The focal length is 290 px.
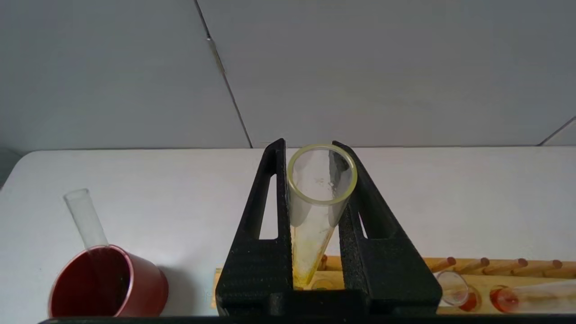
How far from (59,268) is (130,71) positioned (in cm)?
28.3

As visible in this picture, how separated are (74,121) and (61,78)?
0.310 ft

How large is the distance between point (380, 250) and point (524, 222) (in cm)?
38.6

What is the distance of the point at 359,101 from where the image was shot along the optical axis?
0.335 meters

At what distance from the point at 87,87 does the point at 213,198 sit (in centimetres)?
20.4

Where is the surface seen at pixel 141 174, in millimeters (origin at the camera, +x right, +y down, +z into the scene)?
(-219, 22, 443)

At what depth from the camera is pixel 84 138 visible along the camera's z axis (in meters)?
0.446

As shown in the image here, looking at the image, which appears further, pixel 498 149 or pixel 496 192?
pixel 498 149

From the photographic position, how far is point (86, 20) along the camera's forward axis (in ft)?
0.846

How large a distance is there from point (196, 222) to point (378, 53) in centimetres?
30.5

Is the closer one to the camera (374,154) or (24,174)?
(374,154)

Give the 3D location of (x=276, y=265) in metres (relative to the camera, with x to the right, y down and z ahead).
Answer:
(-0.002, 0.027, 0.075)

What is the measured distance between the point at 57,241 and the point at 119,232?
0.290 ft

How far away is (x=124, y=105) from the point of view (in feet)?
1.206

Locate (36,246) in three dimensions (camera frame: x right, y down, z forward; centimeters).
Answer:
(-34.6, 12.0, 40.0)

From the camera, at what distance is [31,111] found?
15.28 inches

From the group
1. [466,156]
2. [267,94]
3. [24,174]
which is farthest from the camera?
[24,174]

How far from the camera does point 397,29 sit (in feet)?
0.812

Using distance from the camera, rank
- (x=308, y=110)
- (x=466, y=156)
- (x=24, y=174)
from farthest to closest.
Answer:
(x=24, y=174), (x=466, y=156), (x=308, y=110)

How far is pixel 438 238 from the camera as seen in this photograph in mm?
352

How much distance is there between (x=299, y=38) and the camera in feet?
0.860

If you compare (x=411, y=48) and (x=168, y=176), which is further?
(x=168, y=176)

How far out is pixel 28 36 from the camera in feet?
0.911
